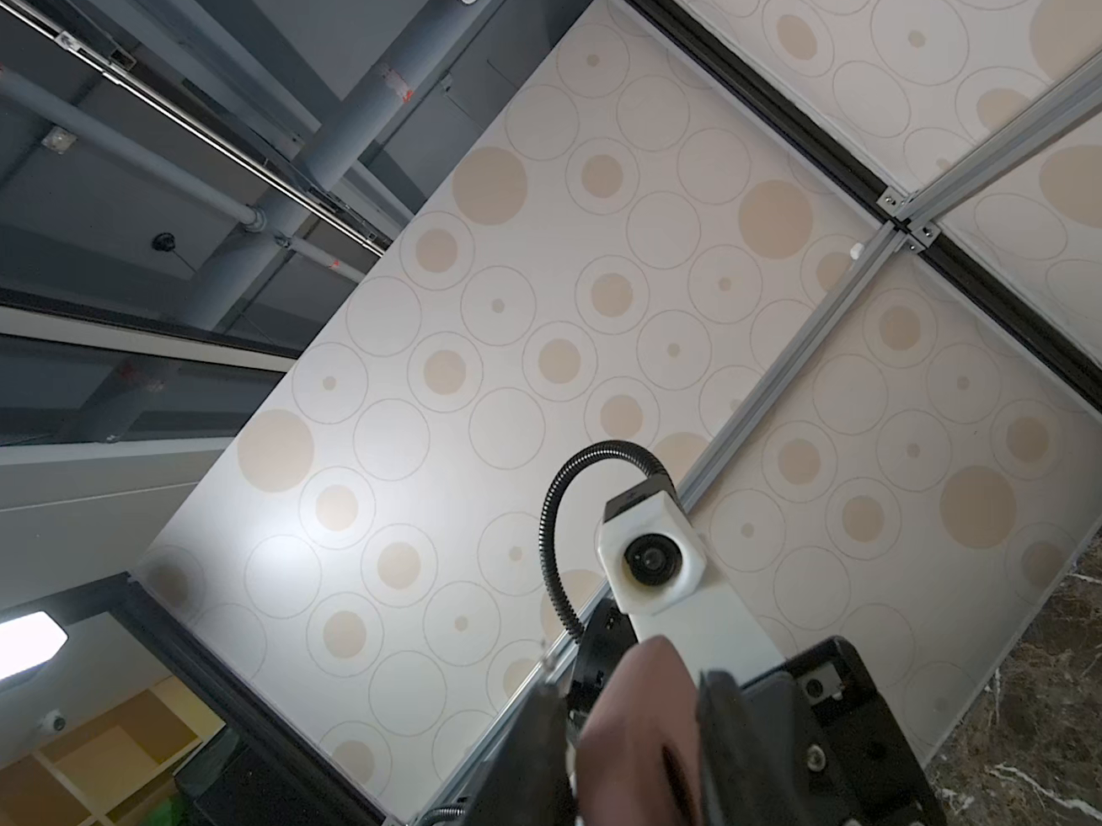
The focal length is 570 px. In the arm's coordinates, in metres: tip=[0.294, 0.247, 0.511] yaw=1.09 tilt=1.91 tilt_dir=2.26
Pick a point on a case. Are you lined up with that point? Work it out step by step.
Case: pixel (633, 745)
Going straight down, the gripper lands at: (641, 716)
Error right in the picture ≈ -0.004 m
Error up in the picture ≈ -0.002 m
Picture right, in the arm's axes = (cos(yaw), sin(yaw)) = (cos(1.09), sin(1.09)) = (0.462, 0.887)
Picture up, in the arm's axes = (-sin(yaw), cos(yaw)) = (-0.887, 0.462)
Move = error right · picture right + error up · picture up = -0.004 · (0.462, 0.887) + (-0.002) · (-0.887, 0.462) = (0.000, -0.004) m
Target = tip + move = (0.294, 0.247) + (0.000, -0.004) = (0.294, 0.243) m
Length of the move = √(0.000² + (-0.004)²) = 0.004 m
Lined up (within 0.02 m)? 0.004 < 0.02, so yes
